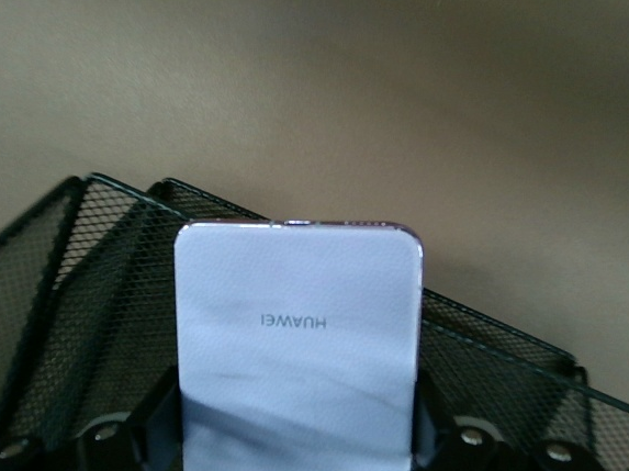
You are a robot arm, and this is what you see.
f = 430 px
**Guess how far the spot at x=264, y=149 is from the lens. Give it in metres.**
about 0.218m

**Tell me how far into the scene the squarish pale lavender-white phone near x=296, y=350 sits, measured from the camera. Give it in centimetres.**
about 12.3cm

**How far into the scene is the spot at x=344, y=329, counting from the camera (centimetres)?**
about 12.1cm

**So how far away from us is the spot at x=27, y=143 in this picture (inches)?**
about 8.7in

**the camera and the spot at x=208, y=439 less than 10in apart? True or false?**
true

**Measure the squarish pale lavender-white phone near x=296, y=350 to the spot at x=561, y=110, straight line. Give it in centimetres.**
about 18.7cm

